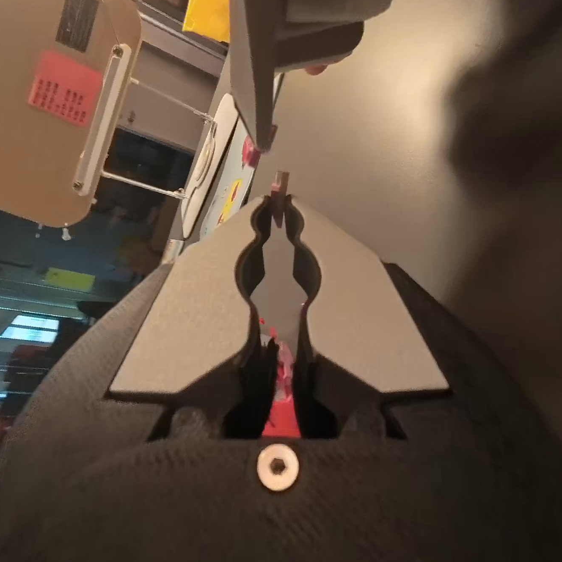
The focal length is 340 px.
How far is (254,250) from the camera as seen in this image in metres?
0.103

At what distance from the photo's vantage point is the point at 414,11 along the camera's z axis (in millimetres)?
174

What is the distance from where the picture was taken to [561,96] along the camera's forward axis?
0.105 meters

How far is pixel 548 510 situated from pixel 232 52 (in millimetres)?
140

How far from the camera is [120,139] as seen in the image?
374.8cm

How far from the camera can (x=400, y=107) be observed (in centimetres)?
16.9

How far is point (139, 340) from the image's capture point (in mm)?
76

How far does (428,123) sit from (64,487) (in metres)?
0.175

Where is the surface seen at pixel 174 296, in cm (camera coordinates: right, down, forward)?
(-2.7, 0.3, 8.6)

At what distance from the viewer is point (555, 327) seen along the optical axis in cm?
9.9

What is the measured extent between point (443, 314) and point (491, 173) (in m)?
0.073

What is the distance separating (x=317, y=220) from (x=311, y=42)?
88mm

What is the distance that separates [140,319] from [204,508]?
0.141 ft

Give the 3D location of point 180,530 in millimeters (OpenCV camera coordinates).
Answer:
(-13, 31, 49)

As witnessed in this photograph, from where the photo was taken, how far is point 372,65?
0.652 feet

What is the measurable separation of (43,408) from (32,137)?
54.3 cm

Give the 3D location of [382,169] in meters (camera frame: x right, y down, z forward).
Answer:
(0.054, -0.061, 0.173)

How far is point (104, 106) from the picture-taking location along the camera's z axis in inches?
17.03
